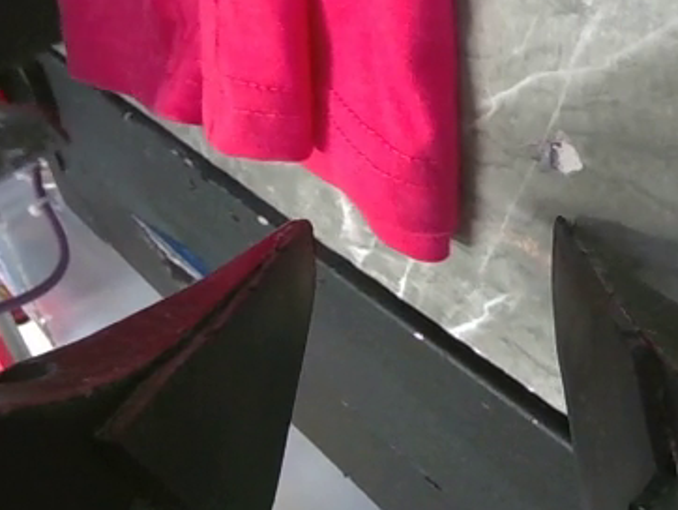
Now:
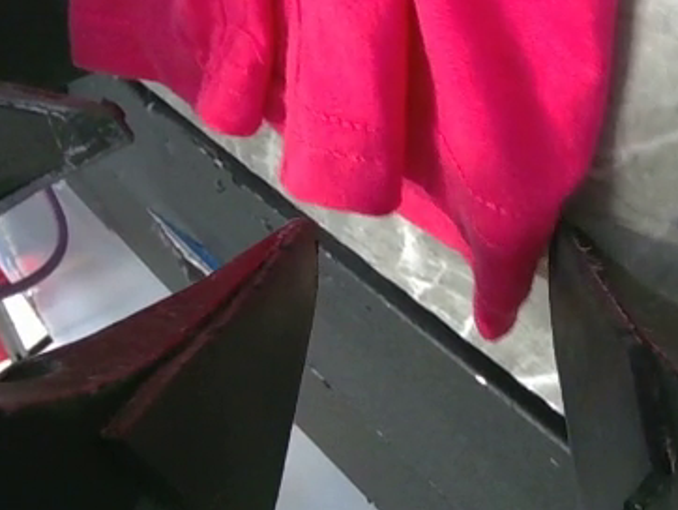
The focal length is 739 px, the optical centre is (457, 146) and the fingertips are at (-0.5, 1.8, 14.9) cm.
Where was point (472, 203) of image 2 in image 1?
[380, 154]
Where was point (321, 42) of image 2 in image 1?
[236, 19]
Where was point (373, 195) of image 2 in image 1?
[293, 146]
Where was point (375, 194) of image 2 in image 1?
[294, 144]
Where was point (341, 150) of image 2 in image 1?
[261, 110]
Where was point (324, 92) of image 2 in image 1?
[243, 62]
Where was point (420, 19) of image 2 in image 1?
out of view
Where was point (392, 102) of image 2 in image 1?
[298, 67]
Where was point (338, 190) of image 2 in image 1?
[261, 143]
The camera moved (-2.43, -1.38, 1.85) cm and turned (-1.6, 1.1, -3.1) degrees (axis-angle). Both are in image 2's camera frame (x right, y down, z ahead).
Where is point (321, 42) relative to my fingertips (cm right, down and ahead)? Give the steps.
Same point in image 1: (236, 19)
Lens distortion: small
With the camera's turn undone = (236, 19) rotated by (1.6, -1.1, 3.1) degrees = (227, -15)
Shift in x = 227 − 321 = -94 px
Pixels from centre = 227 − 457 = -230 px
Depth = (focal length × move right − pixels from centre × move ahead) ÷ shift = (739 × (-2.43) − (-230) × 1.85) ÷ (-94) = (-1795.77 − (-425.5)) ÷ (-94) = -1370.27 ÷ (-94) = 14.6 cm
Right of the camera = (x − centre x) × depth ÷ focal length = (321 − 457) × 14.6 ÷ 739 = -2.7 cm
Down from the camera = (y − centre y) × depth ÷ focal length = (42 − 146) × 14.6 ÷ 739 = -2.1 cm
Offset = (right, down, depth) − fingertips = (-2.7, -2.1, 14.6) − (-0.5, 1.8, 14.9) = (-2.2, -3.9, -0.3) cm
Between the fingers? no
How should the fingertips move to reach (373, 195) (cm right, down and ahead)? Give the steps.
Same point in image 1: (293, 146)
Lens distortion: small
With the camera's turn undone = (293, 146) rotated by (1.6, -1.1, 3.1) degrees = (279, 116)
Shift in x = 279 − 373 = -94 px
Pixels from centre = 279 − 457 = -178 px
Depth = (focal length × move right − pixels from centre × move ahead) ÷ shift = (739 × (-2.43) − (-178) × 1.85) ÷ (-94) = (-1795.77 − (-329.3)) ÷ (-94) = -1466.47 ÷ (-94) = 15.6 cm
Right of the camera = (x − centre x) × depth ÷ focal length = (373 − 457) × 15.6 ÷ 739 = -1.8 cm
Down from the camera = (y − centre y) × depth ÷ focal length = (195 − 146) × 15.6 ÷ 739 = 1.0 cm
Offset = (right, down, depth) − fingertips = (-1.8, 1.0, 15.6) − (-0.5, 1.8, 14.9) = (-1.3, -0.8, 0.7) cm
Between the fingers? maybe
